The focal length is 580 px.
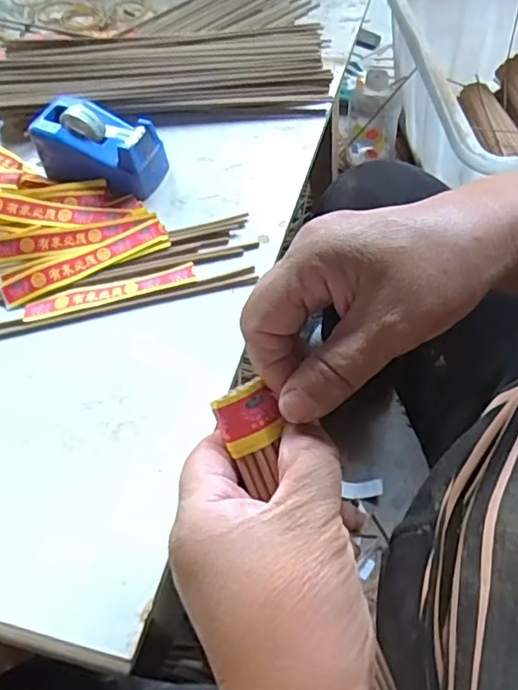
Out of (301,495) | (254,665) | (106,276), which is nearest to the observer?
(254,665)

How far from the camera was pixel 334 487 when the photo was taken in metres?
0.21

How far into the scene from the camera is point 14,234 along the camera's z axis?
45.9 centimetres

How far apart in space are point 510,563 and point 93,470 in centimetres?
26.6

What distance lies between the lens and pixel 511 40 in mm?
1039

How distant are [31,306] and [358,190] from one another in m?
0.27

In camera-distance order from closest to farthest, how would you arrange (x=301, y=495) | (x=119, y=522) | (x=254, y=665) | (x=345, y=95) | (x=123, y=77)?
(x=254, y=665)
(x=301, y=495)
(x=119, y=522)
(x=123, y=77)
(x=345, y=95)

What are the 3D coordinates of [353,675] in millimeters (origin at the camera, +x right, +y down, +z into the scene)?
(29, 97, 186)

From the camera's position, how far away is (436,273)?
204 millimetres

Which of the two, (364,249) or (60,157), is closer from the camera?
(364,249)

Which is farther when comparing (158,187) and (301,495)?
(158,187)

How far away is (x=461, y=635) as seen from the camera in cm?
19.8

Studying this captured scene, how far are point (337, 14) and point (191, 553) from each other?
61.5cm

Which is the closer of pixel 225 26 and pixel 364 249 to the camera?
pixel 364 249

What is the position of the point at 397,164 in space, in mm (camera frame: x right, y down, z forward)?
(115, -150, 461)

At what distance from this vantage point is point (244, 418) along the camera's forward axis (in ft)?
0.75

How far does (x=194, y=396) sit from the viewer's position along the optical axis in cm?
40.2

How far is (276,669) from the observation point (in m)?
0.18

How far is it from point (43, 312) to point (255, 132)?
24.5 cm

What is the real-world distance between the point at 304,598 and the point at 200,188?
377 millimetres

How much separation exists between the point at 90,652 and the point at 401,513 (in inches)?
21.09

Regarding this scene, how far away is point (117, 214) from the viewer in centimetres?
47.5

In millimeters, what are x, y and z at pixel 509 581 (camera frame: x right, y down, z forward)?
(76, 71, 180)
